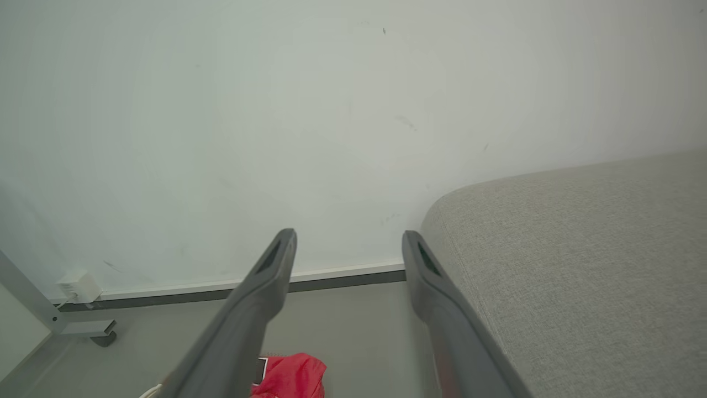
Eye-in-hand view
Input: Work out how much farther the point at column 526, row 290 lies from the camera than the point at column 632, row 339 does. Write numbers in words.
Output: seven centimetres
Input: Is the point at column 373, row 198 in excess of 30 centimetres from the lens? Answer yes or no.
Output: yes
Input: What depth would a depth sensor at the camera report for the point at column 572, row 49? Write numbers in words.
Output: forty-six centimetres
Input: Say whether the point at column 508, row 237 sits closer to the lens than the point at column 95, row 266 does. Answer yes or no.
Output: yes
Input: I want to know how far the point at column 402, row 110 is from the camera. Write numbers in words.
Output: fifty-three centimetres
